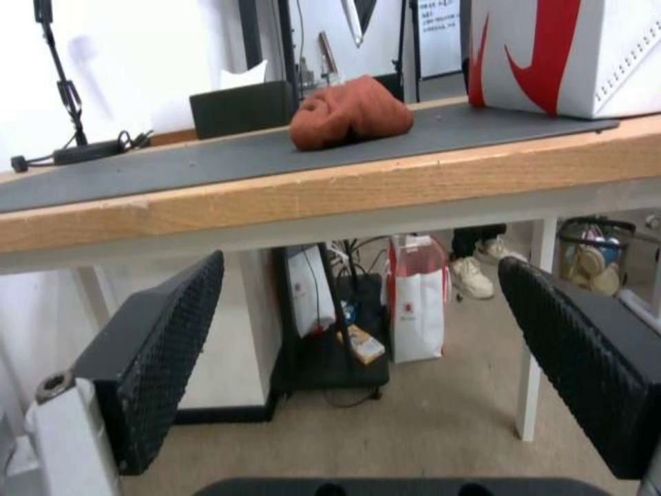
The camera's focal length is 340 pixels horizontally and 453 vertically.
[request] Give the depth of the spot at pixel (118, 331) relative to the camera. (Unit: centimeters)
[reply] 8.0
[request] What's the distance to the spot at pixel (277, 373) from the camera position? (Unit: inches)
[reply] 49.3
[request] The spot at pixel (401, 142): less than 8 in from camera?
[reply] no
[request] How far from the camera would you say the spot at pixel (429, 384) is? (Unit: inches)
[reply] 46.5
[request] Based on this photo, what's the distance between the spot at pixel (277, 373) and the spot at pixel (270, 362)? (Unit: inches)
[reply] 2.2
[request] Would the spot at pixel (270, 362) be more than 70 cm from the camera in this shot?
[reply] yes
